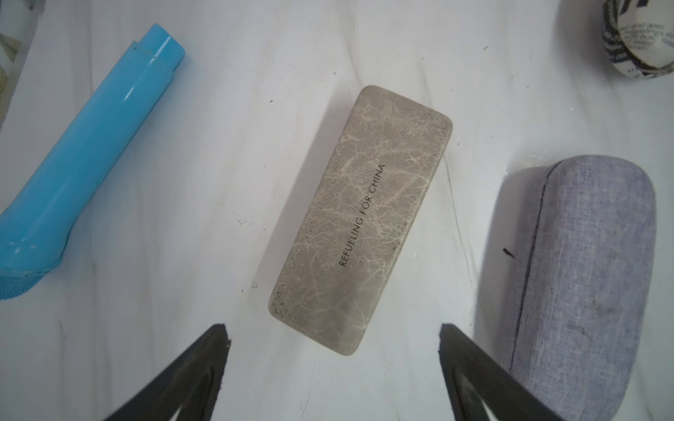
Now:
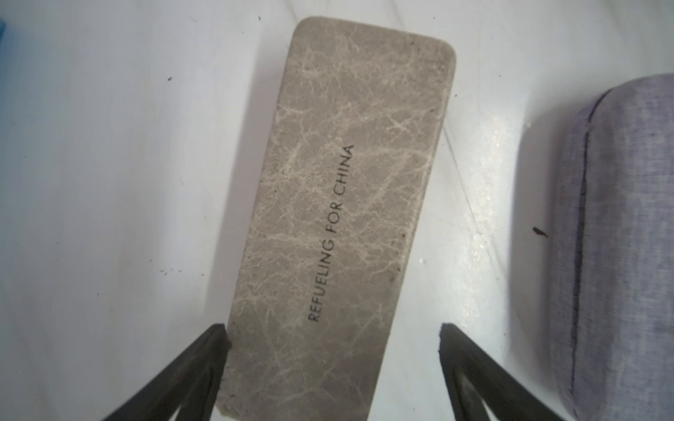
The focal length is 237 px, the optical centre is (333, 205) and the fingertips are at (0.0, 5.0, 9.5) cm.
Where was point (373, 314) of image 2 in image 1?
[379, 267]
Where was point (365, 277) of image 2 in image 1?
[378, 244]
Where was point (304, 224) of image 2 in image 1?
[347, 206]
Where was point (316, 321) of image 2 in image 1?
[343, 265]
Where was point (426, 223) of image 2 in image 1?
[424, 228]
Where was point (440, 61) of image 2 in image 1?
[443, 128]
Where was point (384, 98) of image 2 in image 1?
[408, 141]
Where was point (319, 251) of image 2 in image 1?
[353, 223]
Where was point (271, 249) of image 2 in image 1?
[324, 216]
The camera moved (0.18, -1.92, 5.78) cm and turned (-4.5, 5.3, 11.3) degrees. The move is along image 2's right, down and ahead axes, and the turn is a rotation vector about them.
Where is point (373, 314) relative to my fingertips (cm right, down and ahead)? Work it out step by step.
Match in image 1: (379, 267)
Lens distortion: small
With the camera's turn undone = (379, 267) rotated by (4.5, -5.3, -11.3) degrees = (365, 239)
Disparity in y = 239 - 314 = -75 px
Pixels from centre = 239 - 205 = 34 px
Depth = (focal length * move down - pixels from centre * move ahead) / disparity = (237 * (-1.92) - 34 * 5.78) / (-75) = (-455.04 - 196.52) / (-75) = -651.56 / (-75) = 8.7 cm
Right of the camera ≈ 1.5 cm
Down from the camera ≈ 3.8 cm
From the fingertips = (right, down, depth) - fingertips = (1.5, 3.8, 8.7) - (0.0, 5.0, 9.5) = (1.5, -1.2, -0.8) cm
If I closed now, would that point be between the fingertips? maybe
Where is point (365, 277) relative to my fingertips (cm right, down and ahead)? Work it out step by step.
Match in image 1: (378, 244)
Lens distortion: small
With the camera's turn undone = (378, 244) rotated by (4.5, -5.3, -11.3) degrees = (360, 218)
Disparity in y = 218 - 277 = -59 px
Pixels from centre = 218 - 205 = 13 px
Depth = (focal length * move down - pixels from centre * move ahead) / disparity = (237 * (-1.92) - 13 * 5.78) / (-59) = (-455.04 - 75.14) / (-59) = -530.18 / (-59) = 9.0 cm
Right of the camera = (x - centre x) * depth / focal length = (365 - 333) * 9.0 / 237 = 1.2 cm
Down from the camera = (y - centre y) * depth / focal length = (277 - 205) * 9.0 / 237 = 2.7 cm
From the fingertips = (right, down, depth) - fingertips = (1.2, 2.7, 9.0) - (0.0, 5.0, 9.5) = (1.2, -2.3, -0.5) cm
If I closed now, would that point be between the fingertips? no
